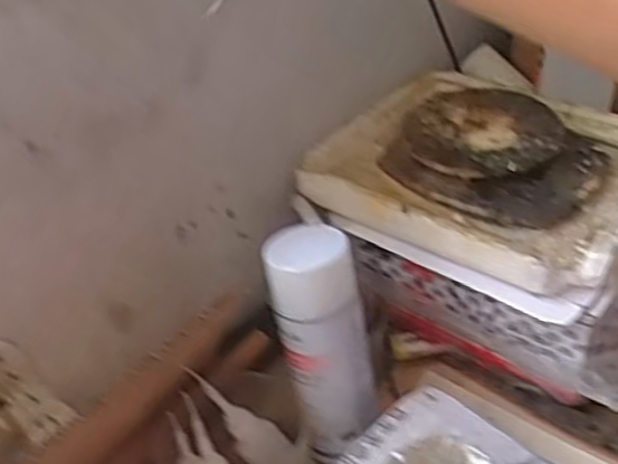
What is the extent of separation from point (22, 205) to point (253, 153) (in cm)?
21.2

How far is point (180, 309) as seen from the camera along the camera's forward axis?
0.651 meters

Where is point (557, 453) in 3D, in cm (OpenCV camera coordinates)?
(20.7, 18.5, 61.4)

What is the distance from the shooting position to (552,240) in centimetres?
59.4

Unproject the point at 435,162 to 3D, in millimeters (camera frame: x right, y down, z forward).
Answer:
(105, -56, 630)

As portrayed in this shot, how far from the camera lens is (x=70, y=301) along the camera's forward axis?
57.2 centimetres

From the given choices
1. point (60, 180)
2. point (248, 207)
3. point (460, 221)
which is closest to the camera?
point (60, 180)

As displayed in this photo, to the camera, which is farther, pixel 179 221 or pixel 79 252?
pixel 179 221

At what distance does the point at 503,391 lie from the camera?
2.171ft

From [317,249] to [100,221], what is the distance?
15.9cm

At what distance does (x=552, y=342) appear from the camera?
601 mm

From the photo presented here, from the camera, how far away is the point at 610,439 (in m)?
0.599

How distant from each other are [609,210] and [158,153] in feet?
1.195

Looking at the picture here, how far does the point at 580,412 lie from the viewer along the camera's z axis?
24.49 inches

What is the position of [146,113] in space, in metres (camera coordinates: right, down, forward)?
(-0.116, -0.085, 0.582)

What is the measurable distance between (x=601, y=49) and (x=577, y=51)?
0.035ft

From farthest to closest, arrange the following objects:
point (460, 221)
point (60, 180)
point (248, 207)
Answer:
point (248, 207), point (460, 221), point (60, 180)

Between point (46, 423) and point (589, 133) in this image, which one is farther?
point (589, 133)

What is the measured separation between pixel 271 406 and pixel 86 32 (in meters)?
0.309

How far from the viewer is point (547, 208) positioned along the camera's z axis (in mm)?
612

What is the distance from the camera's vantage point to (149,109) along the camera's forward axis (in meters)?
0.582

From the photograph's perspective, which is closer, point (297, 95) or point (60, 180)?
point (60, 180)

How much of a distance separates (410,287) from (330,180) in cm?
12.1
